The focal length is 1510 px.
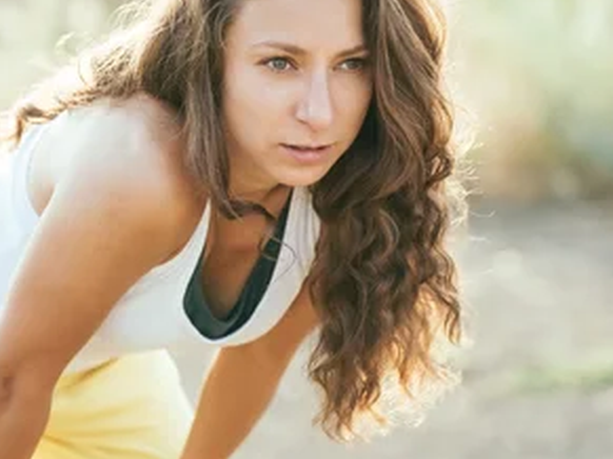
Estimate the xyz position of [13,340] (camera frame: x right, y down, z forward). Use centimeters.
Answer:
(-36, 14, 186)

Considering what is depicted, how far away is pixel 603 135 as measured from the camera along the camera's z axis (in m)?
7.04

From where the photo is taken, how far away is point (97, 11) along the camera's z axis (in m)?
7.16

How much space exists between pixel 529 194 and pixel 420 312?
16.2ft

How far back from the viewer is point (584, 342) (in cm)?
522

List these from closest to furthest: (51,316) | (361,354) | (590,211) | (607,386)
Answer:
(51,316) → (361,354) → (607,386) → (590,211)

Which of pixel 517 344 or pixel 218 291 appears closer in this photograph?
pixel 218 291

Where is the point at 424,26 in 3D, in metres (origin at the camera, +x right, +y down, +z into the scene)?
(0.15, -0.26, 1.98)

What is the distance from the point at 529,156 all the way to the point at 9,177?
5.33 metres

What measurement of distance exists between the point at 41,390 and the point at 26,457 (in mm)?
107

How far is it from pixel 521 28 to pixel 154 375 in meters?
5.40

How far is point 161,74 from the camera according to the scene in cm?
201

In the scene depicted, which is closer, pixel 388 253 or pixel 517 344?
pixel 388 253

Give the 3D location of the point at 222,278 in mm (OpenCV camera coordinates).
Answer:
(-118, 69, 2107)

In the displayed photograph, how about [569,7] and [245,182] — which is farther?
[569,7]

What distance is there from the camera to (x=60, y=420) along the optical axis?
2258mm

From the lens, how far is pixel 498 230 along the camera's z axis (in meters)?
6.62

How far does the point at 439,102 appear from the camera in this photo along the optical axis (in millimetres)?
2025

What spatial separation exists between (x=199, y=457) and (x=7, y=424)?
46cm

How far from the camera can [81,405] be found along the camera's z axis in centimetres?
226

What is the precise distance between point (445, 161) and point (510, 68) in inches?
209

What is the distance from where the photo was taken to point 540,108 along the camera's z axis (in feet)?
23.5

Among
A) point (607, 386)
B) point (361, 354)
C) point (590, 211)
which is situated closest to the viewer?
point (361, 354)
